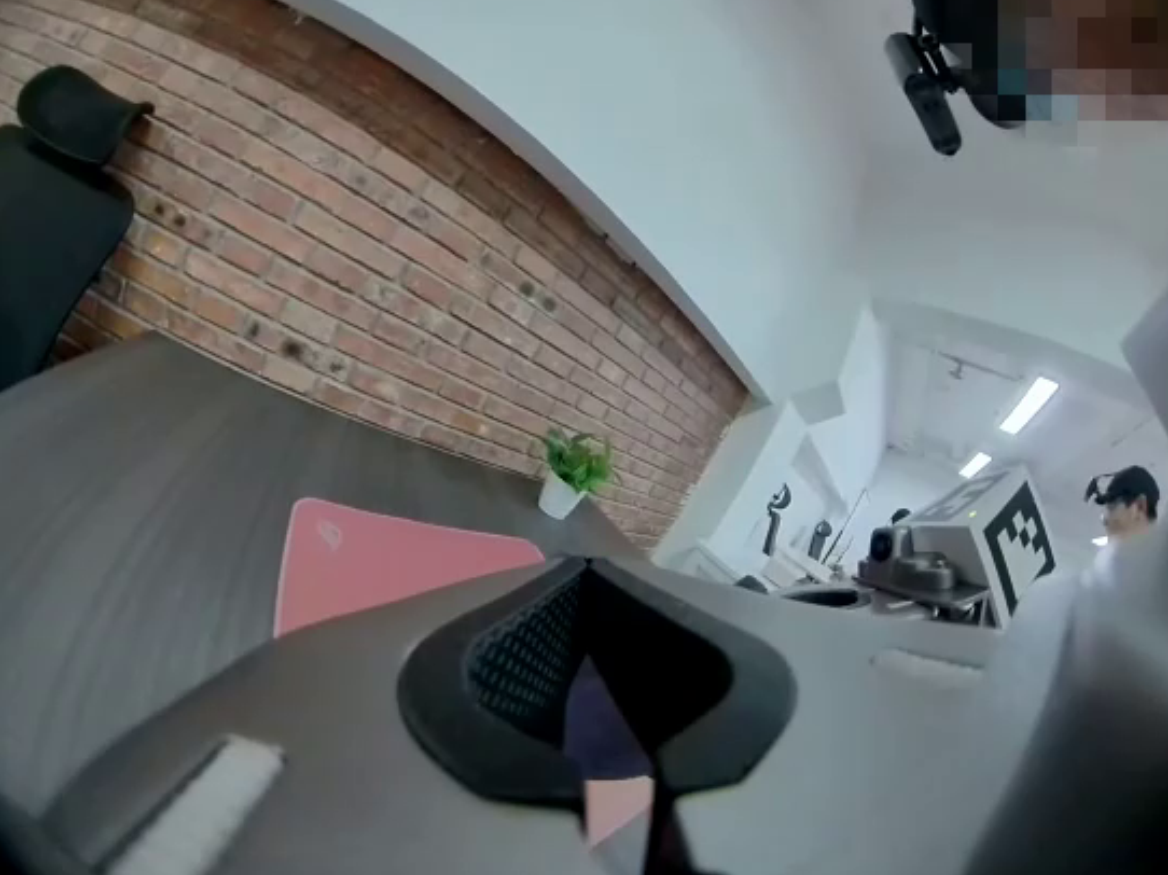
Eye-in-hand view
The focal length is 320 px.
| estimated width of the potted plant | 15cm |
| the potted plant depth (from camera) | 77cm |
